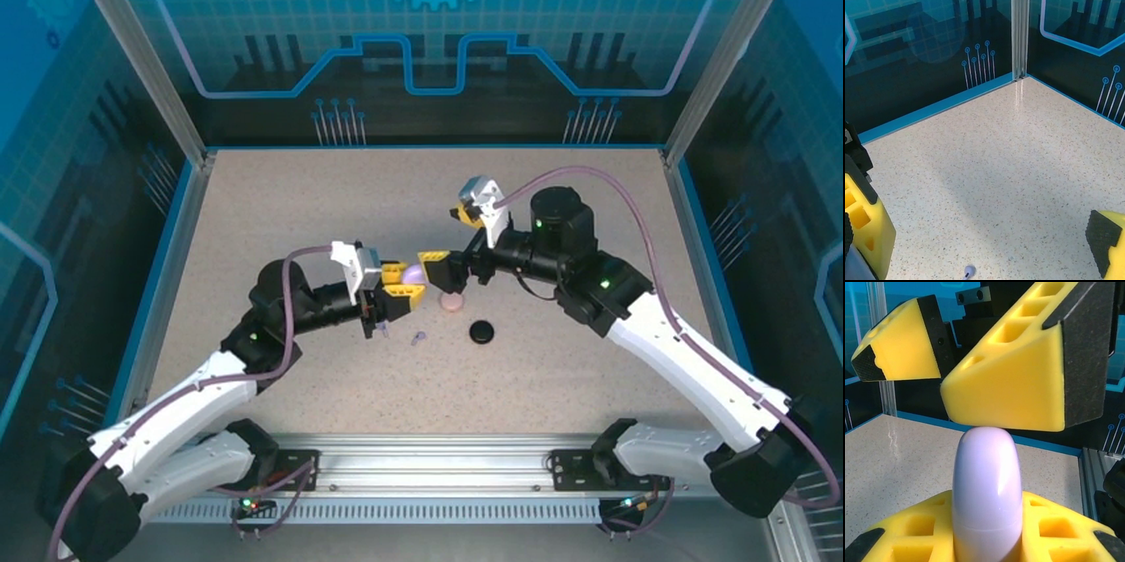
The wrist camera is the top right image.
Give the straight-line distance between the lilac earbud located at [968, 270] and the tool tip. Measure in inches.
14.0 in
